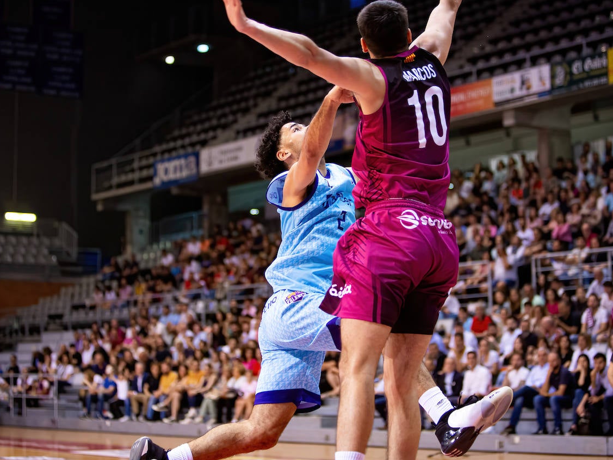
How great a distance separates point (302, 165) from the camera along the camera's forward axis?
4.20 meters

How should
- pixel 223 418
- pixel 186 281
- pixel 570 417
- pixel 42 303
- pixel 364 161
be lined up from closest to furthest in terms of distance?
pixel 364 161 < pixel 570 417 < pixel 223 418 < pixel 186 281 < pixel 42 303

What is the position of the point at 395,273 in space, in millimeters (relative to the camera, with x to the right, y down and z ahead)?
(370, 181, 3604)

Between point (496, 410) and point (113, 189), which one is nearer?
point (496, 410)

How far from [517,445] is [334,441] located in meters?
3.02

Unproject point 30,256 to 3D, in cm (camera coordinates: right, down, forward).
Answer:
(-881, 83, 2770)

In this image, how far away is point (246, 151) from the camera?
22.4m

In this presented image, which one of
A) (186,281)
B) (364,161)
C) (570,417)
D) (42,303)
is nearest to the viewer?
(364,161)

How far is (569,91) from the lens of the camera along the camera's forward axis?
1618 cm

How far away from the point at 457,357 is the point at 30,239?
19.6 m

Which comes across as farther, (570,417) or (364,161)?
(570,417)

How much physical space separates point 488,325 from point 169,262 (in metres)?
13.4

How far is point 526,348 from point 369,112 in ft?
28.6

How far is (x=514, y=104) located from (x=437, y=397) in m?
13.7

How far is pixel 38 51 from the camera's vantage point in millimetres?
28686

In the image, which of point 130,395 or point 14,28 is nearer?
point 130,395

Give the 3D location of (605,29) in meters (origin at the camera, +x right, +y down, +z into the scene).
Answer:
(5.89, -3.95, 17.14)

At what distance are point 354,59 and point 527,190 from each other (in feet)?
43.5

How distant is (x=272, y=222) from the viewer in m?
25.1

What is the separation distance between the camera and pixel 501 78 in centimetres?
1724

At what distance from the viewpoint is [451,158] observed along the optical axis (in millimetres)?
21805

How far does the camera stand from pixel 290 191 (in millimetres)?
4449

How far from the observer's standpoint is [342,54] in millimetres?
24941
